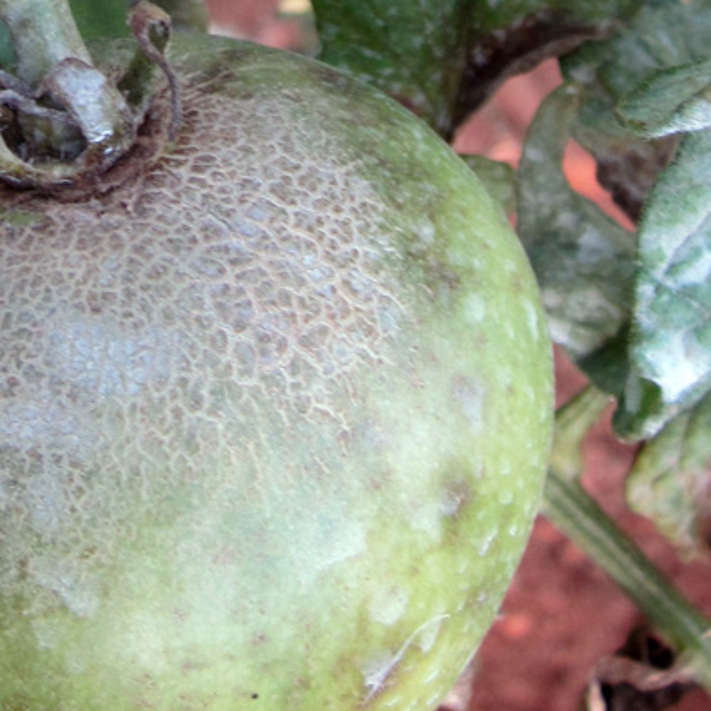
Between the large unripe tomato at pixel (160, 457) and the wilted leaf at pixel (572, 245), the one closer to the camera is the large unripe tomato.
